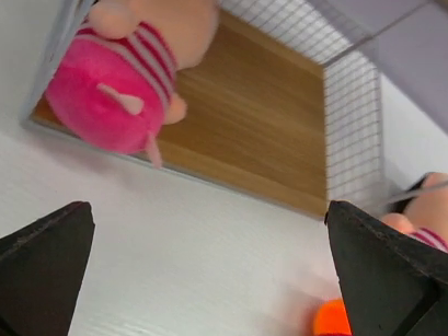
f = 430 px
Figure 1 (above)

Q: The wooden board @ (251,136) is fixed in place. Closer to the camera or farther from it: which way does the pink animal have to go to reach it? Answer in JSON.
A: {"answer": "farther"}
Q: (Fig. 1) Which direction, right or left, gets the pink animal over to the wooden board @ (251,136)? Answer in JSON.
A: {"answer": "right"}
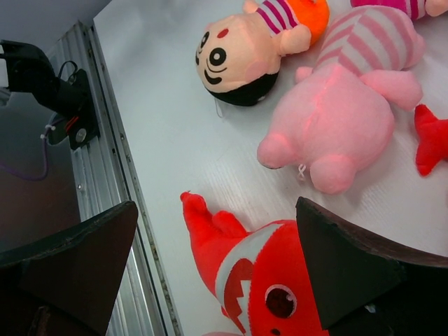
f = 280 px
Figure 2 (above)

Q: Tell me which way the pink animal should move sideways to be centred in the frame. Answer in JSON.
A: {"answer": "left"}
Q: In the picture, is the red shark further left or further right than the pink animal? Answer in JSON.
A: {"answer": "right"}
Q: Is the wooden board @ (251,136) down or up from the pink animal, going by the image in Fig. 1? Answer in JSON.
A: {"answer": "down"}
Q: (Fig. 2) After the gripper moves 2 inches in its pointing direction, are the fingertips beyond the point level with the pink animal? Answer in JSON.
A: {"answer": false}
